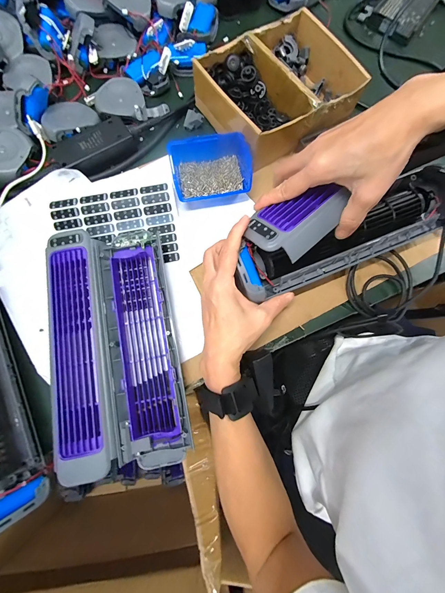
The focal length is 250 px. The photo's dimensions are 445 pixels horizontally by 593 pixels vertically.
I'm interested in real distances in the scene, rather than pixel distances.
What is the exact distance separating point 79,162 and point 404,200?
44.5 centimetres

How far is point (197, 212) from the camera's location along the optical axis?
37.9 cm

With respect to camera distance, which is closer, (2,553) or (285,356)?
(285,356)

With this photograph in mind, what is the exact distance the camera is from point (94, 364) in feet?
1.000

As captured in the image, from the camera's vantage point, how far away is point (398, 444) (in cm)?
17.8

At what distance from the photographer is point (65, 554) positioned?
0.586 m

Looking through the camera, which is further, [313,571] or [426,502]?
[313,571]

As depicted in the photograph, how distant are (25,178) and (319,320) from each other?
1.537ft

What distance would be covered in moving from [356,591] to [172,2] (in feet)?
2.462

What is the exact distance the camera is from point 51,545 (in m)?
0.604

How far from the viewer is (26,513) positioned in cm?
24.1

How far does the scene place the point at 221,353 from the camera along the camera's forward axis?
0.875 feet

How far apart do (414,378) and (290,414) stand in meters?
0.216

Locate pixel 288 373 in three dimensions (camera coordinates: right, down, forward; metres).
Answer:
(0.106, 0.124, 0.409)

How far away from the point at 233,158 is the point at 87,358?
34.4cm

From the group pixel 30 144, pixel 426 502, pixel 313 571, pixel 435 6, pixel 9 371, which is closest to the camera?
pixel 426 502

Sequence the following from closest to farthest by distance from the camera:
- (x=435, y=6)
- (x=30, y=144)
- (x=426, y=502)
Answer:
(x=426, y=502) < (x=30, y=144) < (x=435, y=6)

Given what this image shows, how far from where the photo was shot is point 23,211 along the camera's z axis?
0.374 metres

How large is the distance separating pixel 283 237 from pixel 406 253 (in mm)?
234

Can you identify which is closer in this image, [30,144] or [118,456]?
[118,456]

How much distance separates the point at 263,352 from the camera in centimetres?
31.6

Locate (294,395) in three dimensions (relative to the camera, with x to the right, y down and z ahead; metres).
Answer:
(0.107, 0.149, 0.381)

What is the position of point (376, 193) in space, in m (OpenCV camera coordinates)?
(0.142, -0.095, 0.235)
